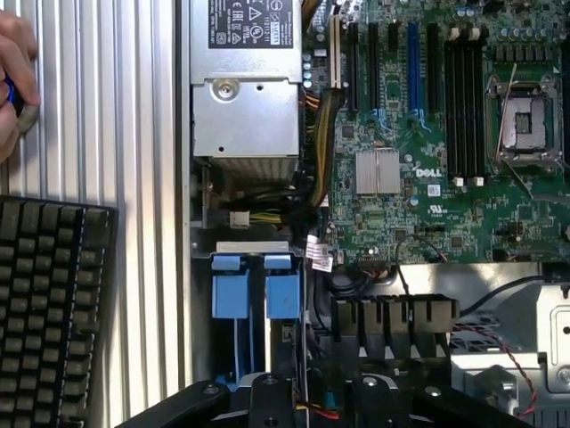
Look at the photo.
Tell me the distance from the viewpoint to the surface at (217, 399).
0.096 meters
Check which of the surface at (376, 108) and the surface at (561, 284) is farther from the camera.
The surface at (376, 108)
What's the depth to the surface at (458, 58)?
0.352 meters
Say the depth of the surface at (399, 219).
0.351 meters
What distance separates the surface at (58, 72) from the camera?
0.370 meters
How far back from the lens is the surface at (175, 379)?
0.372 meters
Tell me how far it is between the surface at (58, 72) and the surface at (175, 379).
0.351 meters
